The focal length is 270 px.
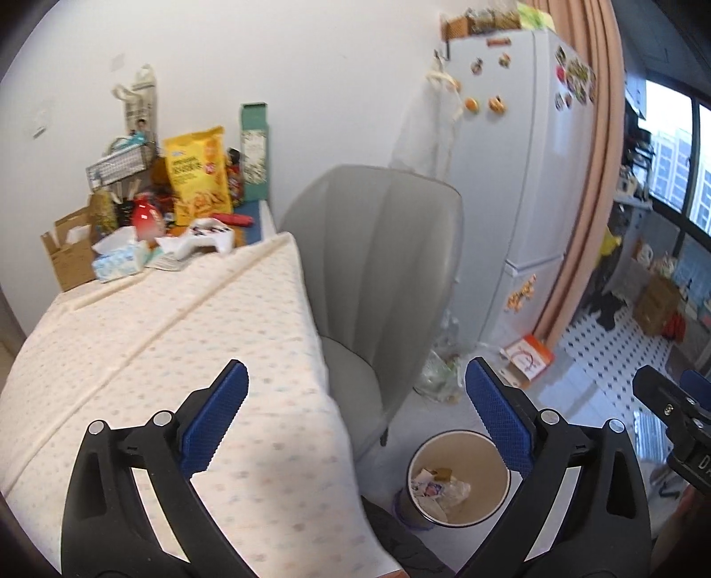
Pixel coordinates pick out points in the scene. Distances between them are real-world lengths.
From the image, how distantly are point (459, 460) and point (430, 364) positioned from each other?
454 mm

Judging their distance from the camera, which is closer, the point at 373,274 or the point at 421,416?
the point at 373,274

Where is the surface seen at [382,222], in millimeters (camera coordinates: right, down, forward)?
(61, -137, 598)

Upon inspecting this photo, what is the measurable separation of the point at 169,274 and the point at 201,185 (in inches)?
13.49

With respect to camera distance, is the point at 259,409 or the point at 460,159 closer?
the point at 259,409

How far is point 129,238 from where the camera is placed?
1.528 ft

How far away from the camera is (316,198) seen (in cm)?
66.9

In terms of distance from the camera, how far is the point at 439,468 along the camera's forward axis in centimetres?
62.7

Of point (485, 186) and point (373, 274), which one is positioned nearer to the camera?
point (373, 274)

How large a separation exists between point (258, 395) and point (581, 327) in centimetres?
201.2

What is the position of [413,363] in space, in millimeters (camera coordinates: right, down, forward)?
(113, 152, 503)

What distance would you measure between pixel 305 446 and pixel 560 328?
1.362 metres

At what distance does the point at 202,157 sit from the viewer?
0.643m

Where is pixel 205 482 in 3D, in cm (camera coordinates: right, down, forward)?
(-14.4, 19.0, 18.1)

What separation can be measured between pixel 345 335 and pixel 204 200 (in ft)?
1.901

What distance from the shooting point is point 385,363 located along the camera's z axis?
1.984 feet

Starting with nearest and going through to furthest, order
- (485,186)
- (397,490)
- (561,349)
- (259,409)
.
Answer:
(259,409) < (397,490) < (485,186) < (561,349)

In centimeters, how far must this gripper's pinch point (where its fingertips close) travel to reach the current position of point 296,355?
22.5

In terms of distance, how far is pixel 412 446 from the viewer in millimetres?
881

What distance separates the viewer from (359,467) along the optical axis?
2.658ft

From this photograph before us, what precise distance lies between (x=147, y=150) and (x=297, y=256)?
69.7cm

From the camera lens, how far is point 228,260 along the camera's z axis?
47.8 centimetres

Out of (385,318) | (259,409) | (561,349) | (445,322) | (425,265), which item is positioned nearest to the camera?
(259,409)

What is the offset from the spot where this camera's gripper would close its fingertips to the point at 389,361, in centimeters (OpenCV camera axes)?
(7.5, 13.6, 45.8)

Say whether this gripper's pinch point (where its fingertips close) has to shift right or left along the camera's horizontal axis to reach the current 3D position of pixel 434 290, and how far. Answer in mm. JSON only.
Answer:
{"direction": "right", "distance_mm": 134}

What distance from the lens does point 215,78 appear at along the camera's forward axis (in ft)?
2.181

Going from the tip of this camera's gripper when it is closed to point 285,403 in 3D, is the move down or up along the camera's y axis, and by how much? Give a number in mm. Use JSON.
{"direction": "down", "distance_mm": 95}
